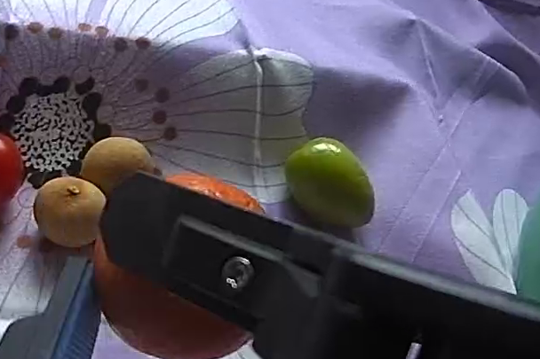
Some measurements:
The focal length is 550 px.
### Someone meant to say 'the left one' of the orange near x=152, y=319 and the green fruit near x=329, y=183, as the camera sees them, but said 'the right one' by mistake. Which did they intend, the orange near x=152, y=319 or the green fruit near x=329, y=183?
The orange.

### Tapping the orange near x=152, y=319 on its left edge sends it which way, toward the centre or away from the centre of the image?
Toward the centre.

### If the picture were mirrored top-to-bottom, would the orange near x=152, y=319 then sit nearer the bottom edge than the green fruit near x=329, y=183?
No.

